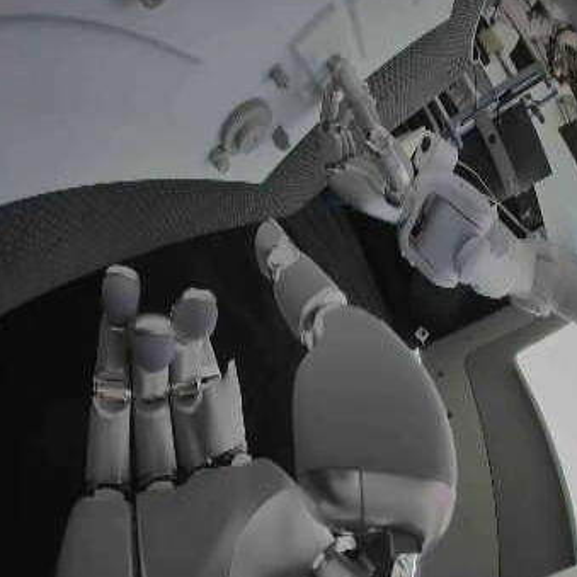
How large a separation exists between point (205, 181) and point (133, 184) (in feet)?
0.35

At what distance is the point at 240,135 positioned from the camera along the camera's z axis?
0.702 feet

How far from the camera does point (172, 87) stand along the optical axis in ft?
0.43

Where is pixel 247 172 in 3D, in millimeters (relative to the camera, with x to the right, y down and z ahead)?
(-59, -144, 337)

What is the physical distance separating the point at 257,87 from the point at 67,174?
0.18m

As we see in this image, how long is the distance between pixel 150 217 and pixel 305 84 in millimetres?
222

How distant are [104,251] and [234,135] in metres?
0.18

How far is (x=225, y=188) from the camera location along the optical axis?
0.33 meters

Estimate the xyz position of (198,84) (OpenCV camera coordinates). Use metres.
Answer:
(-0.063, -0.130, 0.145)

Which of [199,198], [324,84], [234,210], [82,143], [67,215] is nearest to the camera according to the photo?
[82,143]

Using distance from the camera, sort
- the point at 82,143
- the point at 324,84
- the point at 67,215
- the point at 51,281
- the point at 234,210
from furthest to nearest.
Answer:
the point at 234,210 → the point at 324,84 → the point at 51,281 → the point at 67,215 → the point at 82,143

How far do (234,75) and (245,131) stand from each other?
0.175 feet

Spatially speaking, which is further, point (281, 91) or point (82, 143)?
point (281, 91)

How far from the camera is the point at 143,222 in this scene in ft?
0.80

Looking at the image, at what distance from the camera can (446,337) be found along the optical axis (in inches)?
108.55

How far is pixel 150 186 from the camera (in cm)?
20.3

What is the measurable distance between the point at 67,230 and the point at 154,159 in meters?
0.10

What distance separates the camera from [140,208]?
217mm

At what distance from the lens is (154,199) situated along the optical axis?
227mm

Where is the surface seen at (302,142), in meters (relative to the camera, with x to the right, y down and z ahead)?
(0.027, -0.198, 0.364)

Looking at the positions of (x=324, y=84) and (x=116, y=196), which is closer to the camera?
(x=116, y=196)

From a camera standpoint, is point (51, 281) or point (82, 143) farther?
point (51, 281)

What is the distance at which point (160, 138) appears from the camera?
16.3 centimetres
